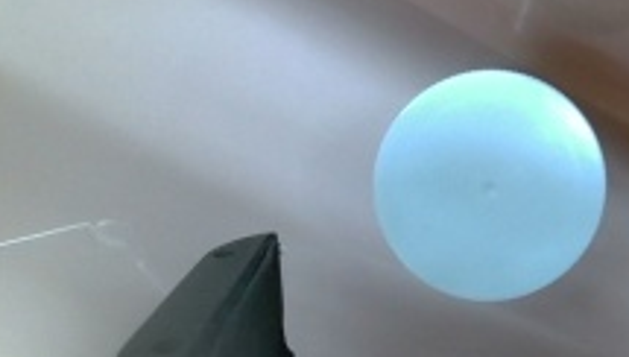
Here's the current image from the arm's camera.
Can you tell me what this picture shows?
A dark, pointed gripper finger reaches in from the bottom edge, near a round, light blue object on a blurry greyish surface.

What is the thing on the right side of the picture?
It is a smooth, round, pale blue disc that looks like a cap or lid.

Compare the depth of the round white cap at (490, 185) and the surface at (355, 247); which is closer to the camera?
The round white cap at (490, 185).

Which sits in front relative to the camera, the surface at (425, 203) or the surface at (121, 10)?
The surface at (425, 203).

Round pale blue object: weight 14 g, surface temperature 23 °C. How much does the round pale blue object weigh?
14 g

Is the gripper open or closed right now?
Can't tell from this view

